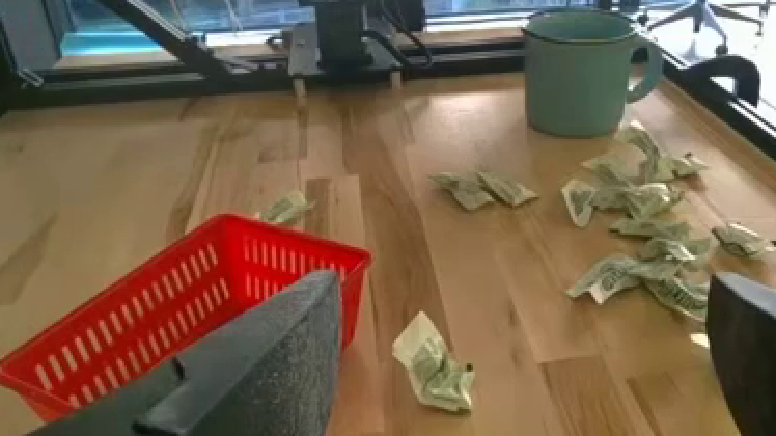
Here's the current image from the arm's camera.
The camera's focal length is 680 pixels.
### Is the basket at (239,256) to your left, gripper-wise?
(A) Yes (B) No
(A) Yes

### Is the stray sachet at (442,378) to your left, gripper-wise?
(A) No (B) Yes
(B) Yes

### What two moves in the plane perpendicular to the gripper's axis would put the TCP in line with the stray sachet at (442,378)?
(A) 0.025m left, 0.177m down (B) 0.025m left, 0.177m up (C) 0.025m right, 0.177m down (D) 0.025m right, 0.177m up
(A) 0.025m left, 0.177m down

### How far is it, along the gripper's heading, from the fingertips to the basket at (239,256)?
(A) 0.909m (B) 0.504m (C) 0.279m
(C) 0.279m

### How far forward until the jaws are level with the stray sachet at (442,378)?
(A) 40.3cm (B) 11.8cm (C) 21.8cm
(C) 21.8cm

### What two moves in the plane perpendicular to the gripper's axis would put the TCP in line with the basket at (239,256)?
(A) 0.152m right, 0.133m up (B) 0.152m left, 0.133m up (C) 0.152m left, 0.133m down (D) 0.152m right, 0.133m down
(C) 0.152m left, 0.133m down

